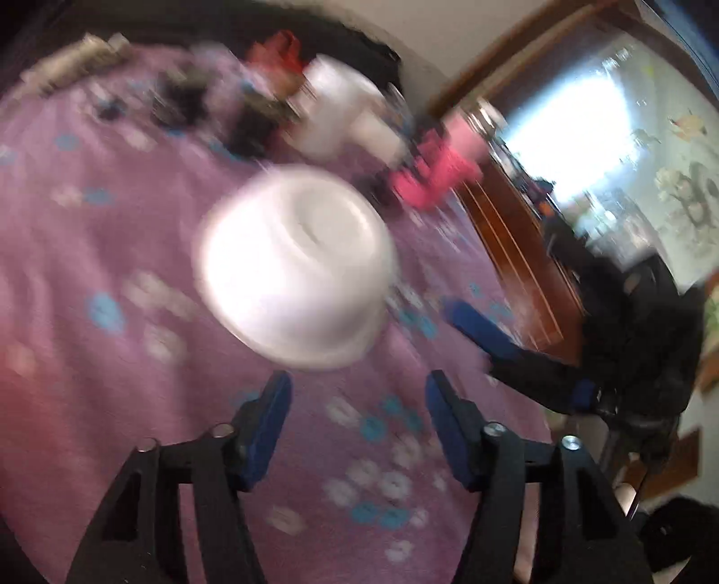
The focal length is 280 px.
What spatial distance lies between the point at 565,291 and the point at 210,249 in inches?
38.68

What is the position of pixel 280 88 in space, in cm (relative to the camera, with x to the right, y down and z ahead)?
(-7.1, -19.3, 18.6)

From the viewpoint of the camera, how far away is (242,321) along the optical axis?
159mm

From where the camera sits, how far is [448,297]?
1.052 ft

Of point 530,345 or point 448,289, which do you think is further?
point 530,345

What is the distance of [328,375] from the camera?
0.185 meters

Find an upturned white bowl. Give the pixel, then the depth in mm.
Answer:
(297, 265), 141 mm

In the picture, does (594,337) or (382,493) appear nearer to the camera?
(594,337)

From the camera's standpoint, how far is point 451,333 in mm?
293

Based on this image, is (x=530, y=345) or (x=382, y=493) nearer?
(x=382, y=493)

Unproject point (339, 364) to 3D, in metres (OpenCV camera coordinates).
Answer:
(-0.014, 0.044, 0.194)

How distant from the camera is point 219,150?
0.700ft

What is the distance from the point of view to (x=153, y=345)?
121 millimetres

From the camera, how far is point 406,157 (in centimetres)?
28.1

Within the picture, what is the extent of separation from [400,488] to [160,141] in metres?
0.362

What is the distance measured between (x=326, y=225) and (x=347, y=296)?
0.045 meters

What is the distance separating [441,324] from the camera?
290 millimetres

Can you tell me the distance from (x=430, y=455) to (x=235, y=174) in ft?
0.972
